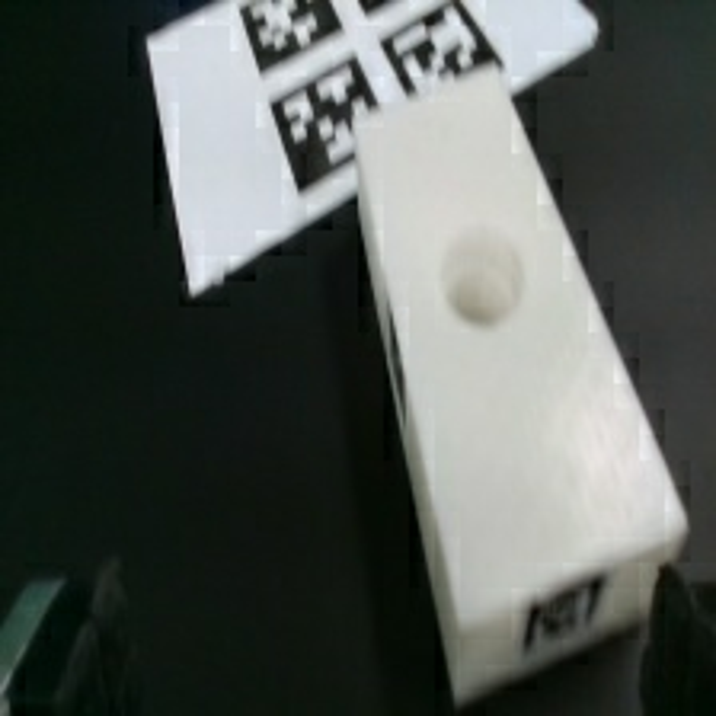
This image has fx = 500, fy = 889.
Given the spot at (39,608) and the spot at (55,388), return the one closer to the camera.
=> The spot at (39,608)
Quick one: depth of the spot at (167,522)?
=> 0.170 m
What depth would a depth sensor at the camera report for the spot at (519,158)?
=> 0.176 m
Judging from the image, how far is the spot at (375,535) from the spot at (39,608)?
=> 0.105 m
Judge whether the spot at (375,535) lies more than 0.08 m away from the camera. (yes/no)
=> Yes
